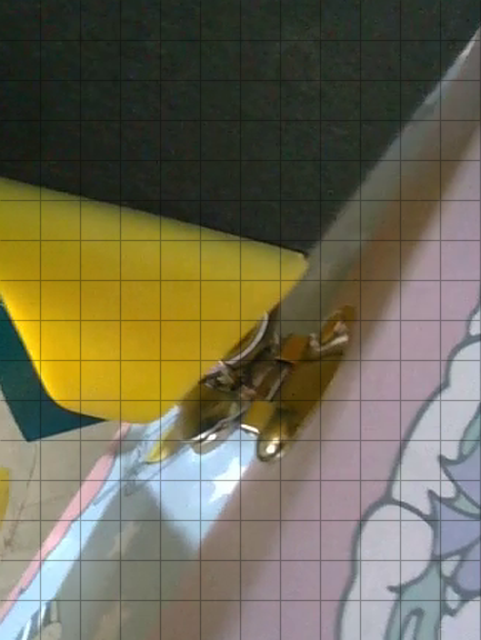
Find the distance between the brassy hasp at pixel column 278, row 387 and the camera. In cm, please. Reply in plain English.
The brassy hasp at pixel column 278, row 387 lies at roughly 8.5 cm from the camera.
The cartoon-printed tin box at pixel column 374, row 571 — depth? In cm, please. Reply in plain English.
The camera is separated from the cartoon-printed tin box at pixel column 374, row 571 by 6.8 cm.
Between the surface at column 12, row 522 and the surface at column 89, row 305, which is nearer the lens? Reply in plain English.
Of the surface at column 89, row 305 and the surface at column 12, row 522, nearest the camera position is the surface at column 89, row 305.
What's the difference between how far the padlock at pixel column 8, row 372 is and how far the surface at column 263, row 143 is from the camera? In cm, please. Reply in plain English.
Subtracting the depth of the surface at column 263, row 143 from that of the padlock at pixel column 8, row 372 gives 2.6 cm.
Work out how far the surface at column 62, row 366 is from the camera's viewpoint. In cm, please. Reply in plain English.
The surface at column 62, row 366 sits 7.2 cm from the camera.
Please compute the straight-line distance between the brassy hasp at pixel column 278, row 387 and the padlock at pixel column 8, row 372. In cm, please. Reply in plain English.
The Euclidean distance from the brassy hasp at pixel column 278, row 387 to the padlock at pixel column 8, row 372 measures 4.0 cm.
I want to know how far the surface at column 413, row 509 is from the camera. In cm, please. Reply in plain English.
Looking through the camera, the surface at column 413, row 509 is about 7.1 cm away.
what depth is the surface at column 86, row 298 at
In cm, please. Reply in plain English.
From the viewpoint of this photo, the surface at column 86, row 298 is 6.3 cm away.
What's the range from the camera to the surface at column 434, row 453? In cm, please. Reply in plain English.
The range from the camera to the surface at column 434, row 453 is 7.4 cm.
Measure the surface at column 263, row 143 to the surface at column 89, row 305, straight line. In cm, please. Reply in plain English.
The Euclidean distance from the surface at column 263, row 143 to the surface at column 89, row 305 measures 2.5 cm.
